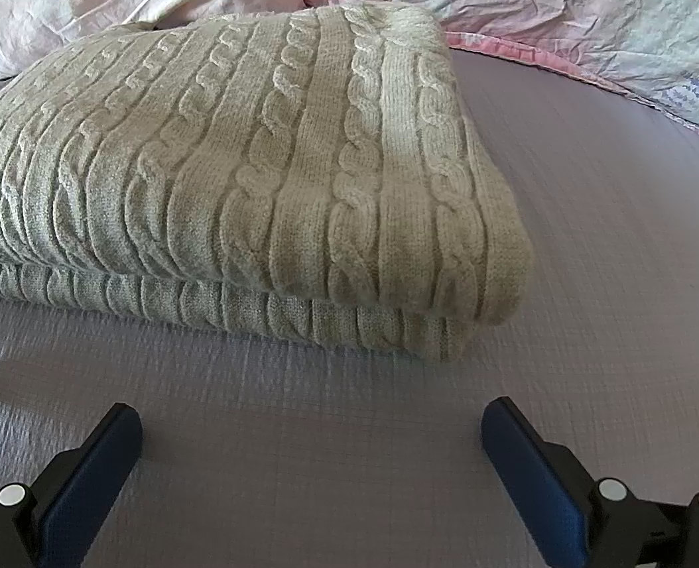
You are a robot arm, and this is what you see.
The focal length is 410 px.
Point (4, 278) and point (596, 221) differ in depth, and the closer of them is point (4, 278).
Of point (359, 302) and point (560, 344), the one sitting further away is point (560, 344).
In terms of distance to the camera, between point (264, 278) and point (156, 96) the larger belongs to point (156, 96).
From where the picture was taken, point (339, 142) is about 114 mm away.
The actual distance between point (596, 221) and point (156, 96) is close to 197 mm.
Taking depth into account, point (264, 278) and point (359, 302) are 23 mm apart.
